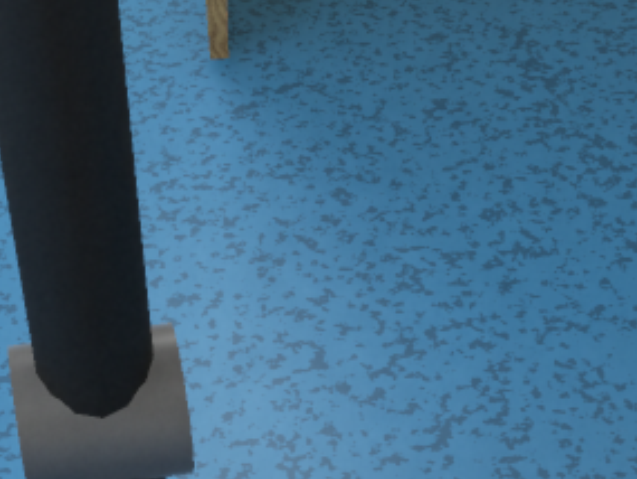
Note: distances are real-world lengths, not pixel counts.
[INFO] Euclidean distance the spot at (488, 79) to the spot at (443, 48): 2.3 in
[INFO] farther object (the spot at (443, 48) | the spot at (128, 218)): The spot at (443, 48)
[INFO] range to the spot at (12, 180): 22.0 in
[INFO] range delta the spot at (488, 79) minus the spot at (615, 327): 9.6 in
